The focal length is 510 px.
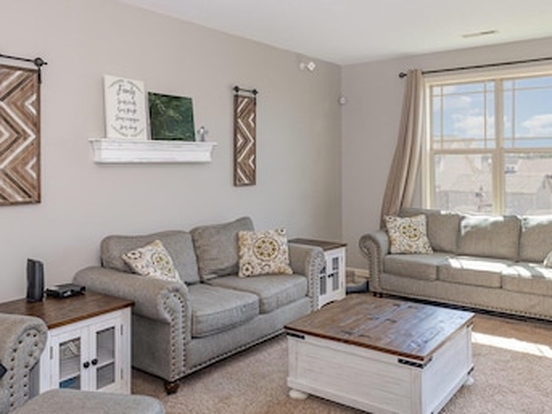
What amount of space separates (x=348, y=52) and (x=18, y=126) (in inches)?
137

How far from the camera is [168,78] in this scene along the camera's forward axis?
4.11 metres

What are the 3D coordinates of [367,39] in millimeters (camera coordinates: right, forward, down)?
(899, 4860, -1637)

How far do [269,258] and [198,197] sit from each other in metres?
0.83

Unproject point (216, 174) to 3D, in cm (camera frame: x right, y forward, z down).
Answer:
(-53, 461, -30)

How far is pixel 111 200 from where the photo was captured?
3794 millimetres

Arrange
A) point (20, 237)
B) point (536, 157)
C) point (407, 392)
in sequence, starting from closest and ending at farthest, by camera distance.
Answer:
point (407, 392) → point (20, 237) → point (536, 157)

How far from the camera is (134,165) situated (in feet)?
12.9

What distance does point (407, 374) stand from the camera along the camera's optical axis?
2637 mm

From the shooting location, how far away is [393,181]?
5751mm

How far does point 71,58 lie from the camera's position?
3.47 meters

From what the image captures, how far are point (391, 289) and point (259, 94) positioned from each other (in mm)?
2311

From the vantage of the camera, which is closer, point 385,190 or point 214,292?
point 214,292

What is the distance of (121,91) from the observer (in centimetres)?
375

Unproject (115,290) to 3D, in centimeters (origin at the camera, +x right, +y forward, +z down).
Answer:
(-98, 321, 51)

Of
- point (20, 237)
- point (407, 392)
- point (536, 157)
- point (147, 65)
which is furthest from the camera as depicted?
point (536, 157)

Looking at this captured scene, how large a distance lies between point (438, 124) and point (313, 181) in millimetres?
1560

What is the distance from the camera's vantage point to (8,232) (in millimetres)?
3214

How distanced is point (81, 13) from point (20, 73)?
2.10ft

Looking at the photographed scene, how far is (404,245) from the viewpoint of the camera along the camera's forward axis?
204 inches

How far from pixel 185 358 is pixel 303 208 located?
9.06 ft

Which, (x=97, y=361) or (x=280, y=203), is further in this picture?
(x=280, y=203)

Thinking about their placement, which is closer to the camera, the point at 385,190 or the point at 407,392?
the point at 407,392
